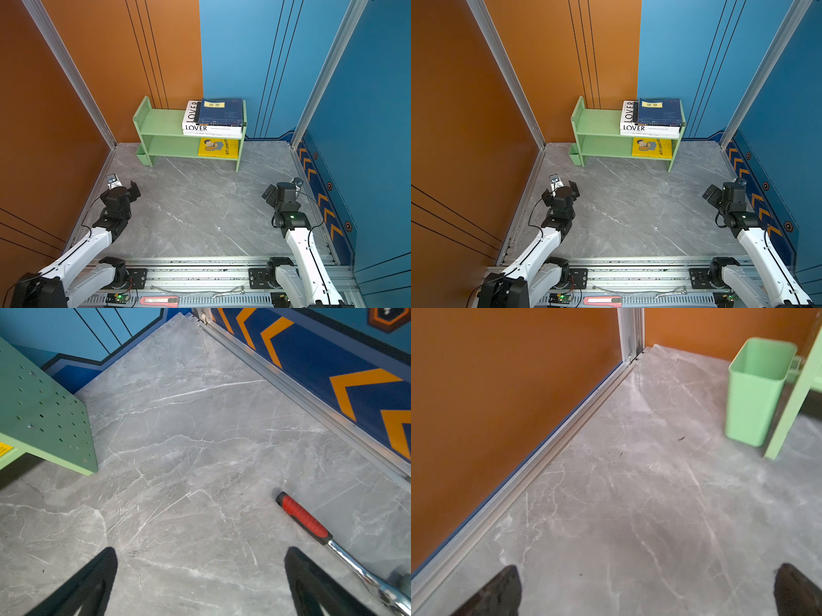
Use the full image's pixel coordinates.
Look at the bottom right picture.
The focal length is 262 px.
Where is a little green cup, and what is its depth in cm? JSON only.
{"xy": [756, 391], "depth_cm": 28.9}
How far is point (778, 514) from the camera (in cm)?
28.9
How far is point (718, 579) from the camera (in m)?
0.245
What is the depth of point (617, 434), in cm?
37.9
